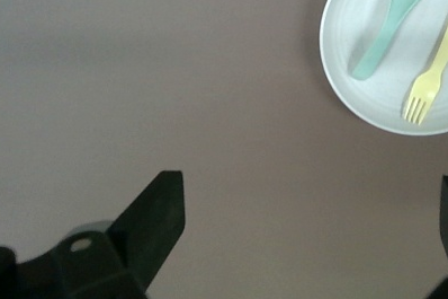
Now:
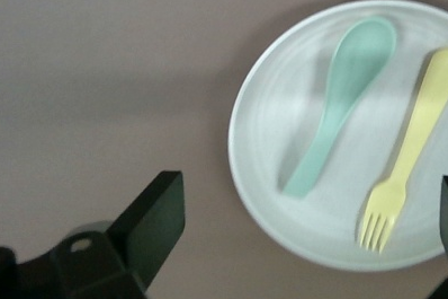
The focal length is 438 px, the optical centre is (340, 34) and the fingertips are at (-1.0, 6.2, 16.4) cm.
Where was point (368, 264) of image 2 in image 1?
[410, 131]
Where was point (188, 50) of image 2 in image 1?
out of view
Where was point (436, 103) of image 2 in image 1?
out of view
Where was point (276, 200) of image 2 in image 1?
[346, 80]
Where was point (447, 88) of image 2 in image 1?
out of view
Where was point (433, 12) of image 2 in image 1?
out of view
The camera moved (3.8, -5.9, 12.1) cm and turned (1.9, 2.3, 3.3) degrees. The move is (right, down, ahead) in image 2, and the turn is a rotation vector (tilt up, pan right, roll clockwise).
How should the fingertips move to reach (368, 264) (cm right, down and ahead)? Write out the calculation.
Match in image 1: (410, 131)
Lens distortion: small
Corrected for the turn = (410, 131) rotated by (-1.9, -2.3, -3.3) degrees = (398, 142)
Disparity in y = 142 - 264 = -122 px
Pixels from centre = 142 - 34 = 108 px
Depth = (focal length * move down - pixels from centre * move ahead) / disparity = (438 * (-5.9) - 108 * 12.1) / (-122) = (-2584.2 - 1306.8) / (-122) = -3891 / (-122) = 31.9 cm
Right of the camera ≈ 2.1 cm
Down from the camera ≈ 16.9 cm
From the fingertips = (right, down, depth) - fingertips = (2.1, 16.9, 31.9) - (-1.0, 6.2, 16.4) = (3.1, 10.7, 15.5) cm
Between the fingers? no
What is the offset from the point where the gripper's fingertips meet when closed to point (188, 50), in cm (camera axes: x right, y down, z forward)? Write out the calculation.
Match in image 1: out of view, so can't triangulate
Depth ≈ 29.2 cm
Right of the camera = (x - centre x) * depth / focal length = (188 - 340) * 29.2 / 438 = -10.1 cm
Down from the camera = (y - centre y) * depth / focal length = (50 - 34) * 29.2 / 438 = 1.1 cm
From the fingertips = (right, down, depth) - fingertips = (-10.1, 1.1, 29.2) - (-1.0, 6.2, 16.4) = (-9.1, -5.1, 12.8) cm
Between the fingers? no
